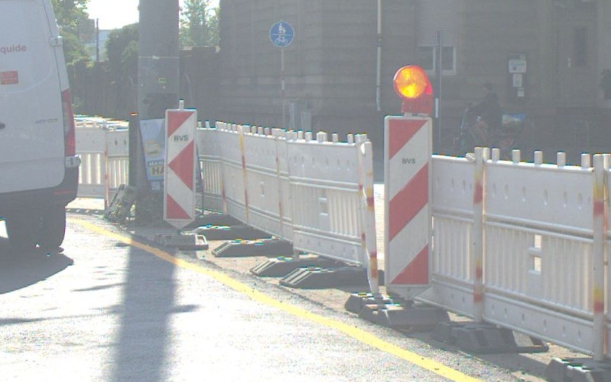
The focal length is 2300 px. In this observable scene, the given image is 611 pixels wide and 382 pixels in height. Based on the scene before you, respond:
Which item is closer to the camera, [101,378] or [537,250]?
[101,378]

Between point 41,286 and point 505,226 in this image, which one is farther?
point 41,286

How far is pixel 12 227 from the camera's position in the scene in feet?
65.9

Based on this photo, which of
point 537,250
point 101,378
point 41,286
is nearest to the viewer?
point 101,378

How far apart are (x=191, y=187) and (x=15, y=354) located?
8889mm

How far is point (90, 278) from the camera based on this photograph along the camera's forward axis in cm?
1738

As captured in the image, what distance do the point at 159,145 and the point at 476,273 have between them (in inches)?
469

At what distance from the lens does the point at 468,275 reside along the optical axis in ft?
45.3

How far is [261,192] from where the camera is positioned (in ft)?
75.2

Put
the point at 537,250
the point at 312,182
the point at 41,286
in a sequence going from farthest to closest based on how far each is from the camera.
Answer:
the point at 312,182 > the point at 41,286 > the point at 537,250

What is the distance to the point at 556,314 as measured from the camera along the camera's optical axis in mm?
12174

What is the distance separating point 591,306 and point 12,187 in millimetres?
8190

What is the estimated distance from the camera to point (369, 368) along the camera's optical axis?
1146cm

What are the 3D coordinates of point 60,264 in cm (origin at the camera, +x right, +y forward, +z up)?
(-204, 1909, -61)

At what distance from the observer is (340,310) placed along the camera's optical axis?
14.4m

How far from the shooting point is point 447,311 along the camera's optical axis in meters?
14.0

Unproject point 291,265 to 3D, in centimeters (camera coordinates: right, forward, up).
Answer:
(-11, 1815, -59)

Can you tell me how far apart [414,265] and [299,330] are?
88 cm

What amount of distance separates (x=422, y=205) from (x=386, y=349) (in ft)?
6.76

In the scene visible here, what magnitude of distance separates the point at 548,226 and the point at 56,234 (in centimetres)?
835

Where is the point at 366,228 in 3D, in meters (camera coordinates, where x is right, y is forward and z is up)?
(0.47, 17.73, -0.28)

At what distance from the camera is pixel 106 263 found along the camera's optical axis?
1880 cm
